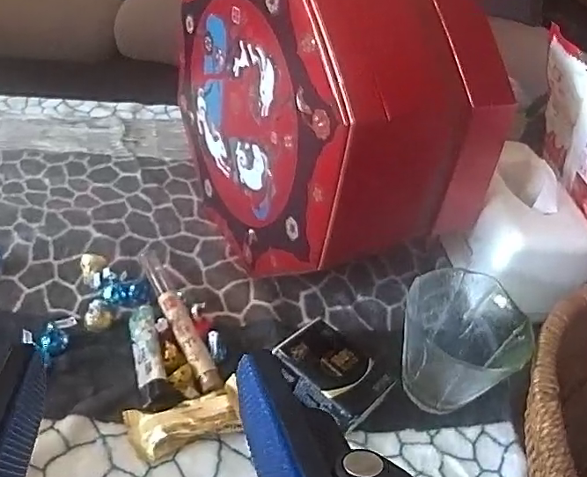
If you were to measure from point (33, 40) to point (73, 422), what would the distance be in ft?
3.20

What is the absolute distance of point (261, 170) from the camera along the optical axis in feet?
1.26

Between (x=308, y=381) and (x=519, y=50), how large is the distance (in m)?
1.21

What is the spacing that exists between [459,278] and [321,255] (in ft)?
0.39

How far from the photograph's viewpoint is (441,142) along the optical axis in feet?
1.13

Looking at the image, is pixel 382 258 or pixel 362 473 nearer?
pixel 362 473

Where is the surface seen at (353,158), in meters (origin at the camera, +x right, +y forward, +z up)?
(0.035, 0.307, 0.044)

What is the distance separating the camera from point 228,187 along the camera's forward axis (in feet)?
1.46

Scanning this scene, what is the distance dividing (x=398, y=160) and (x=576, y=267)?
0.686 feet

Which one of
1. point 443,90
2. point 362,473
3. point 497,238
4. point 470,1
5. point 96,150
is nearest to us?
point 362,473

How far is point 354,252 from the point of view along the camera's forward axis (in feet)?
1.20

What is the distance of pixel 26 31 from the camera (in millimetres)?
993

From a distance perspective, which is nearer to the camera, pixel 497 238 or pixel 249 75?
pixel 249 75

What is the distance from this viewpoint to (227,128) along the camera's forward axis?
0.42m

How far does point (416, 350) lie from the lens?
1.129 ft

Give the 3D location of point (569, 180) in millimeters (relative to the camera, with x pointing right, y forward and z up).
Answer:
(268, 467, 49)

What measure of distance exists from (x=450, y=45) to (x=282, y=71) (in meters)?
0.12

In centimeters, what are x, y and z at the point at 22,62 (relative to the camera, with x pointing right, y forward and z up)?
(-57.8, 103.3, 39.3)

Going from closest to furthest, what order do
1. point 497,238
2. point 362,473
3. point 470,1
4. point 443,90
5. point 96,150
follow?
point 362,473
point 443,90
point 470,1
point 497,238
point 96,150

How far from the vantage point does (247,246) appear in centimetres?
43.9

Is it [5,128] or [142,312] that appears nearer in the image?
[142,312]

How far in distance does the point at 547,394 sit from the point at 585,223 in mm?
191

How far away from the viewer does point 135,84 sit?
43.19 inches
